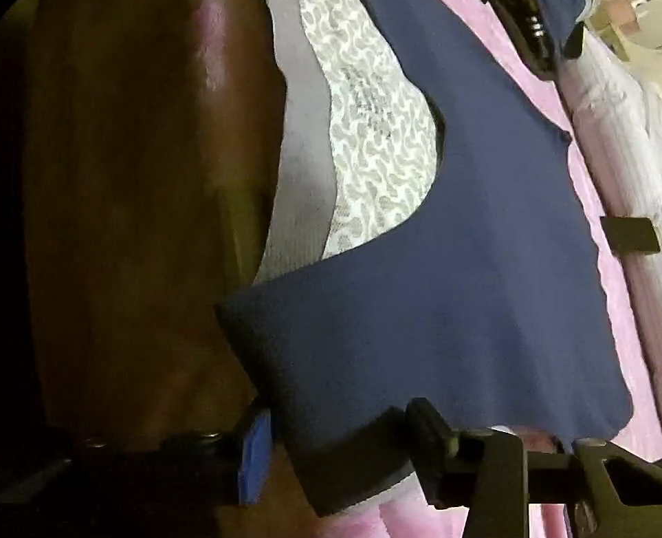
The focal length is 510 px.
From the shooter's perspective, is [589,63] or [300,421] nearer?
[300,421]

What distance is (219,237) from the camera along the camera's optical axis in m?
0.170

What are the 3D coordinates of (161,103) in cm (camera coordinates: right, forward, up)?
(-6.9, 19.3, 6.7)

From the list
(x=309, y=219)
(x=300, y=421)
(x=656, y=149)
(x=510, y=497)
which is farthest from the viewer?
(x=656, y=149)

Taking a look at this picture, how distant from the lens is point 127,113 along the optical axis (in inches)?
8.16

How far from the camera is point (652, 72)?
1789 mm

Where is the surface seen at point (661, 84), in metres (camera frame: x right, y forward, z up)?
(1.406, 1.765, 0.803)

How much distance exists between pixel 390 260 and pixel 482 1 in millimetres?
689

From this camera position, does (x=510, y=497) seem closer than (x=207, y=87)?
Yes

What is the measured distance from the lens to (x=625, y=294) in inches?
32.96

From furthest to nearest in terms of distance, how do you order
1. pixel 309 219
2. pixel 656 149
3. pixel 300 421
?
pixel 656 149 → pixel 309 219 → pixel 300 421

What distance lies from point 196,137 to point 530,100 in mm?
624

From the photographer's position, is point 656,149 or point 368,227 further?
point 656,149

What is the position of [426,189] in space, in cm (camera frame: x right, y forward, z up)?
(4.5, 24.1, 3.8)

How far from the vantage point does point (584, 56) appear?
952 mm

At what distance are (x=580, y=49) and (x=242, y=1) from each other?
1017 millimetres

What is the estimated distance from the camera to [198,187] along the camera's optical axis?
0.176m

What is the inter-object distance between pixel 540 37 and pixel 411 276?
80.0 centimetres

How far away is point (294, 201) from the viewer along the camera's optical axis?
0.169m

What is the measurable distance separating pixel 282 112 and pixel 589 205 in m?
0.745

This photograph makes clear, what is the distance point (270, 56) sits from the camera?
194 mm

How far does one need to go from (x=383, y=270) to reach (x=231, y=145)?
6.9cm

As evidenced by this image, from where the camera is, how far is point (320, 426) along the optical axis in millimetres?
136
